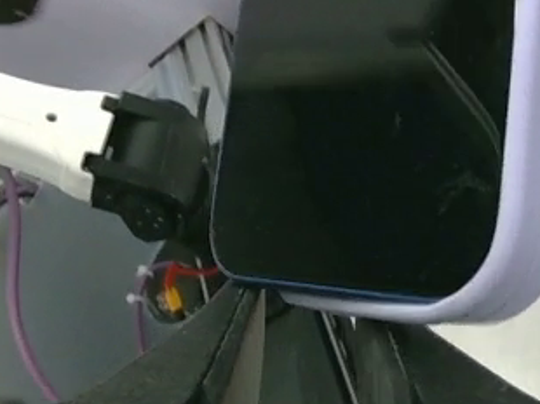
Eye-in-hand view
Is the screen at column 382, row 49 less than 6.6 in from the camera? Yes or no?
yes

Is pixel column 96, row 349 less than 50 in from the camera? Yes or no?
yes

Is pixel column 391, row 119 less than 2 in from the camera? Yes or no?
no

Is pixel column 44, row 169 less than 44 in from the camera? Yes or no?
yes

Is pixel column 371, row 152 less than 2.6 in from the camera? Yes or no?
no

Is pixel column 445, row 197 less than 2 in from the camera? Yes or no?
no

